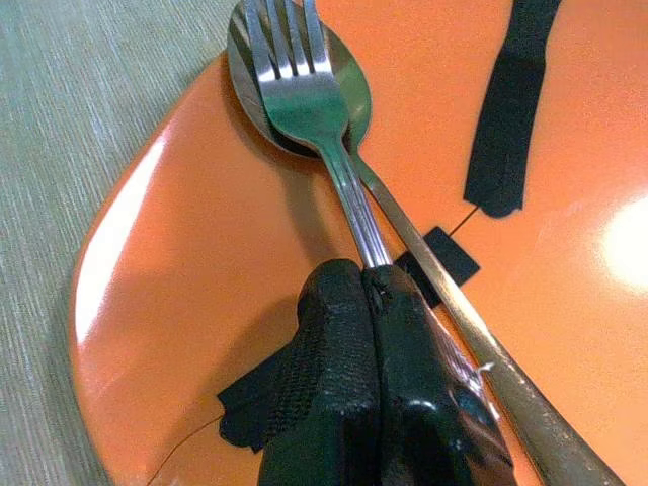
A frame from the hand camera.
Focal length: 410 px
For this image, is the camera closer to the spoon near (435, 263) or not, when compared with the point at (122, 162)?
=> yes
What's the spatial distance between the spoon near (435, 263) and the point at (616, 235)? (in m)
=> ~0.055m
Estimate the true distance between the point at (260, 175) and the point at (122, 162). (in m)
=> ~0.053m
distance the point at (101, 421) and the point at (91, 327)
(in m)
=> ~0.025m
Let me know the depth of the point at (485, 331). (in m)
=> ~0.110m
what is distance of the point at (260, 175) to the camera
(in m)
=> ~0.126m
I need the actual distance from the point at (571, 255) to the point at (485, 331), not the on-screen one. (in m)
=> ~0.037m
